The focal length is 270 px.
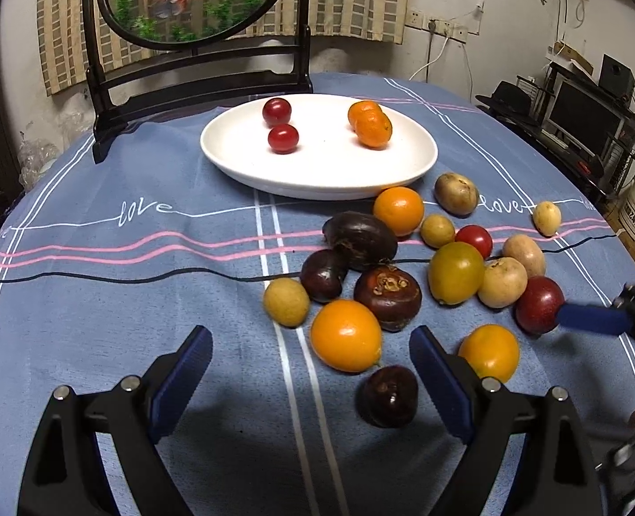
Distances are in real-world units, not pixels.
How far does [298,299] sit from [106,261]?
0.16 metres

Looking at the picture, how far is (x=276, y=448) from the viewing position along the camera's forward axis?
10.7 cm

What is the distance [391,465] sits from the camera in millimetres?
102

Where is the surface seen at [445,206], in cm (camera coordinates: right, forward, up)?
(12.0, 23.3, 4.8)

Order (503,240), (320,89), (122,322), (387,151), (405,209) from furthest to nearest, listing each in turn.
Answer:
1. (320,89)
2. (387,151)
3. (503,240)
4. (405,209)
5. (122,322)

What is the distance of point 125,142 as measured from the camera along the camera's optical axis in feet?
1.03

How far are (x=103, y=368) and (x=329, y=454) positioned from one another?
0.14 m

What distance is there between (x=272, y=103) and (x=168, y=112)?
234 mm

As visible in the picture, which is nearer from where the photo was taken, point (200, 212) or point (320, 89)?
point (200, 212)

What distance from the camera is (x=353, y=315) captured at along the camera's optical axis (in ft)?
0.42

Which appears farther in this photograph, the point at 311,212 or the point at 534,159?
the point at 534,159

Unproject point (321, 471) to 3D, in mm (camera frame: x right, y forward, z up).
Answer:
(3, 100, -101)

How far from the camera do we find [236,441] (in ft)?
0.35

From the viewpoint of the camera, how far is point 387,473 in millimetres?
99

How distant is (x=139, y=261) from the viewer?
17.3 centimetres

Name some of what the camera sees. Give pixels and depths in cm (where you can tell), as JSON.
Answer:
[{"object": "white plate", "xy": [398, 170]}, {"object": "blue tablecloth", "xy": [131, 304], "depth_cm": 15.1}]

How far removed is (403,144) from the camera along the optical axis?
0.30 m

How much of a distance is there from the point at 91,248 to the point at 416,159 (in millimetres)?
330
